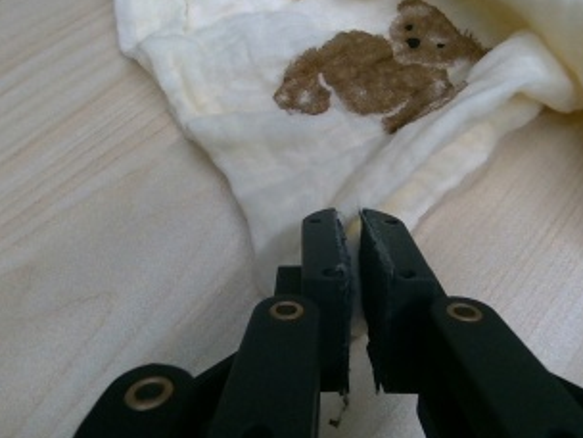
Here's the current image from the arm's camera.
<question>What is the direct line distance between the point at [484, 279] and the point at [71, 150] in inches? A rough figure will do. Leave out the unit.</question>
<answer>5</answer>
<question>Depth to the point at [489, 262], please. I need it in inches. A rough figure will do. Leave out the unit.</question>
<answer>5</answer>
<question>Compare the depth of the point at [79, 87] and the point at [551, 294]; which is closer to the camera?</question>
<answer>point at [551, 294]</answer>
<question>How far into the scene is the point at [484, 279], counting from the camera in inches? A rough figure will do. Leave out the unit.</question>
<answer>4</answer>
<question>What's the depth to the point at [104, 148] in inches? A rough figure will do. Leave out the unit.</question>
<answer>5</answer>
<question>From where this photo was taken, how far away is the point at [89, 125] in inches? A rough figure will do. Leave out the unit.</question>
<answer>5</answer>
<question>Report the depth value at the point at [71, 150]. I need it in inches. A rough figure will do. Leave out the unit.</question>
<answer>5</answer>
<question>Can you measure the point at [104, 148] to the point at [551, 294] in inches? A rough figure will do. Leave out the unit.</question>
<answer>5</answer>
